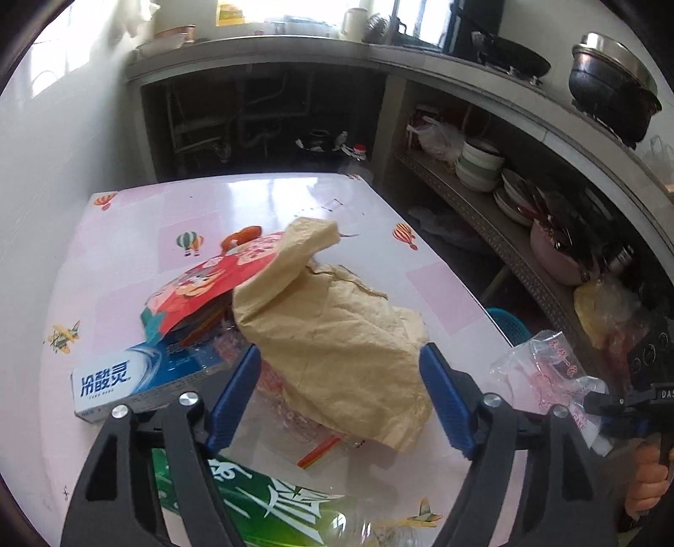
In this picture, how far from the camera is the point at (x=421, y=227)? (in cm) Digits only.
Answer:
110.2
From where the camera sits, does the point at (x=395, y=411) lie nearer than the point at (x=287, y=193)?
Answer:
Yes.
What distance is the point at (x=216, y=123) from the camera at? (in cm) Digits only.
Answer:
103.6
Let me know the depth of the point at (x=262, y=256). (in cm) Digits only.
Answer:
19.7
